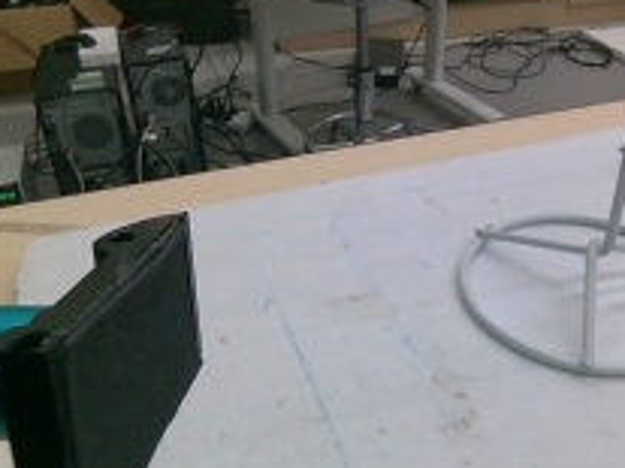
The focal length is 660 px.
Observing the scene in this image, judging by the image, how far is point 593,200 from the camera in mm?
433

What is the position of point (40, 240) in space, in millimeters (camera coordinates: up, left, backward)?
(-4, 174, -444)

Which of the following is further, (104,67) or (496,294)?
(104,67)

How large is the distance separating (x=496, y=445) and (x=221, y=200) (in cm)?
27.2

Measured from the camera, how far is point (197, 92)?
2314 millimetres

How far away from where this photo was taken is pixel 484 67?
2.52 m

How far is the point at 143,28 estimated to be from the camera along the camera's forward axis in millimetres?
1871

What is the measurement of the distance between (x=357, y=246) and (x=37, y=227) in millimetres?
232

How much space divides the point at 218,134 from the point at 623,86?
1.48 m

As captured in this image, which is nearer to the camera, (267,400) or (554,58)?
(267,400)

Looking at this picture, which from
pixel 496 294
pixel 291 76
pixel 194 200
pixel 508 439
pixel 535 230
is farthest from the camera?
pixel 291 76

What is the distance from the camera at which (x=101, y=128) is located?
1.50m

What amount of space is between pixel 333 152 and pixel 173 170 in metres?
1.31

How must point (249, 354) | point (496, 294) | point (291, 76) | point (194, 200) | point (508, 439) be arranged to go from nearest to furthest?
1. point (508, 439)
2. point (249, 354)
3. point (496, 294)
4. point (194, 200)
5. point (291, 76)

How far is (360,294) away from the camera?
368mm

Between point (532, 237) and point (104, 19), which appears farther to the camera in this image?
point (104, 19)

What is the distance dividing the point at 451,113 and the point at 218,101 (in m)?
0.76

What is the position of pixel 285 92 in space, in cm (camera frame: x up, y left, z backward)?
(50.5, 9.1, -234.5)

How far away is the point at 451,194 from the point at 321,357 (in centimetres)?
17.8

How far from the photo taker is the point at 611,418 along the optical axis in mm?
281

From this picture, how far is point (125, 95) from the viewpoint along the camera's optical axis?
5.189 feet

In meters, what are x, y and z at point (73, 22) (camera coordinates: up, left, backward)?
(0.737, 0.822, -2.357)

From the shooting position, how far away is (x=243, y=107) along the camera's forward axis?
2.15 metres
